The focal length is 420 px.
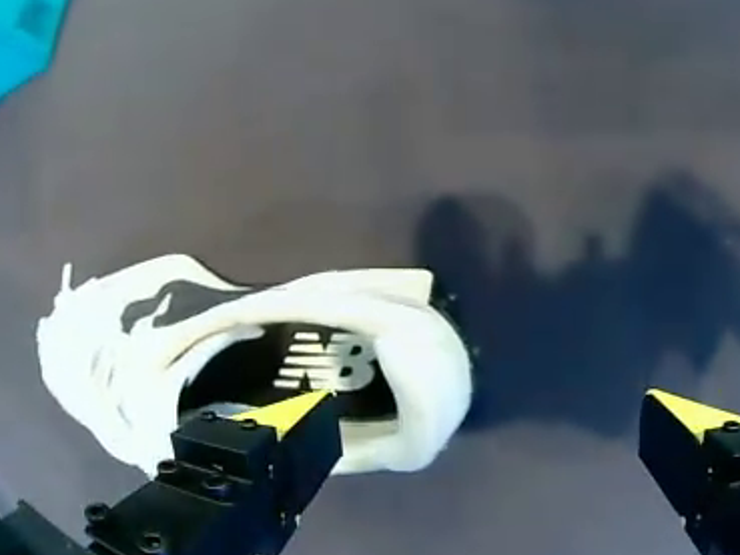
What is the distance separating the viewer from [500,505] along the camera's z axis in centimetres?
24.4

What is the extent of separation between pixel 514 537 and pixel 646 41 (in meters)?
0.36

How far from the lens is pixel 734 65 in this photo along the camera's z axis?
0.20 meters

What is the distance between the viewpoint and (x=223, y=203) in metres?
0.25

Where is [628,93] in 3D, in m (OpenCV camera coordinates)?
(0.160, -0.120, 0.214)

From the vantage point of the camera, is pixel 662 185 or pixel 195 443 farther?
pixel 662 185

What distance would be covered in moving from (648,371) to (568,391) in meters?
0.06

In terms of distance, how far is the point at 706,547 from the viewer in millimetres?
52

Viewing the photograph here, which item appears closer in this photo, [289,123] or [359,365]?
[359,365]

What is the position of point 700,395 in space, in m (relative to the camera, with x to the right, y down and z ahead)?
(0.223, 0.091, 0.220)

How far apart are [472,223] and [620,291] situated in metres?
0.10

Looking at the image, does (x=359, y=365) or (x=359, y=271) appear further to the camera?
(x=359, y=271)

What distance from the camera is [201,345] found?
181 millimetres

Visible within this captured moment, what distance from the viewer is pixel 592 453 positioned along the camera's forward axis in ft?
0.77

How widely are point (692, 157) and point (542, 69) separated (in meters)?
0.12

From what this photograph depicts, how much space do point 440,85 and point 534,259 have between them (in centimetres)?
11.9

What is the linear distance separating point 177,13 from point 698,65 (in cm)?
39.1

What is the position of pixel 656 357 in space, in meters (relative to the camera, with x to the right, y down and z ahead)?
(0.180, 0.057, 0.223)

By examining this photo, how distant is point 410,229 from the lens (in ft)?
0.78

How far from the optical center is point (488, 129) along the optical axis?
22.9cm

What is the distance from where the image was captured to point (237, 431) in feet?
0.29
